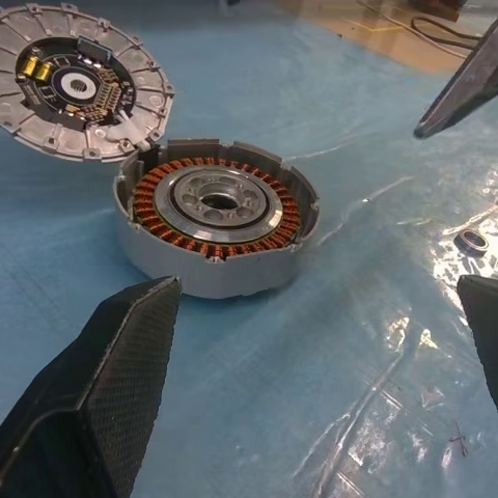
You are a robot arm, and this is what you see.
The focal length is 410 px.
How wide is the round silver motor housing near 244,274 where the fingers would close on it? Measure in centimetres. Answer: 8.7 centimetres
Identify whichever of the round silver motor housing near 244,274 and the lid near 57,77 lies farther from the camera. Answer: the lid
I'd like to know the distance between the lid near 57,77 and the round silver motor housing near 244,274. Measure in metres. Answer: 0.133 metres
